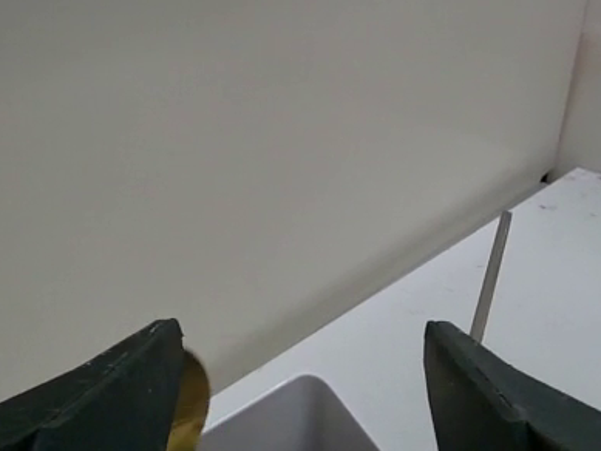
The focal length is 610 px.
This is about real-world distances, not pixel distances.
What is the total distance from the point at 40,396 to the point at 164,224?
22.4 cm

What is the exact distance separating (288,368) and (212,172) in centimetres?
14.2

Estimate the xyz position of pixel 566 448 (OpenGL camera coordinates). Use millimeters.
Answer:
(31, -26, -67)

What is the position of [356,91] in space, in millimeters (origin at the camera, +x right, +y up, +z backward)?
(36, 84, -390)

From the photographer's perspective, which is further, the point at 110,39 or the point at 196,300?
the point at 196,300

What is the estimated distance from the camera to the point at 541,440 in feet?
0.23

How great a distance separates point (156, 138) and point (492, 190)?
1.270 feet

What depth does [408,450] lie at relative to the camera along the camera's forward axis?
0.33 meters

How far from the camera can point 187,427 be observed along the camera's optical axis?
0.15 metres

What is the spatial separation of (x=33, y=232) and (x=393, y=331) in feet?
0.81

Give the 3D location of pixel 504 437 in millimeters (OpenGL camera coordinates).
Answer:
(29, -30, -81)

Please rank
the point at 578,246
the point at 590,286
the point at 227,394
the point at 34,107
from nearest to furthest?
1. the point at 34,107
2. the point at 227,394
3. the point at 590,286
4. the point at 578,246

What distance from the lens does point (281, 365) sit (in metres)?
0.39

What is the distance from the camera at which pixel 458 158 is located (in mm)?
516

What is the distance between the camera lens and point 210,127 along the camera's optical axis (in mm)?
318

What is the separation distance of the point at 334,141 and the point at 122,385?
300 mm

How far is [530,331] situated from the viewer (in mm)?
415

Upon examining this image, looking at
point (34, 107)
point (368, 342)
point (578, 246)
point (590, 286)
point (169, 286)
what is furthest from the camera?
point (578, 246)

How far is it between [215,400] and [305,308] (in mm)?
98

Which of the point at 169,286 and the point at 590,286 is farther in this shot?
the point at 590,286

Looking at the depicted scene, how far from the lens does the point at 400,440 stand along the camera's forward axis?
0.34m

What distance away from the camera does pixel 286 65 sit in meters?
0.34

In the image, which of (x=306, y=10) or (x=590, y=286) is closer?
(x=306, y=10)
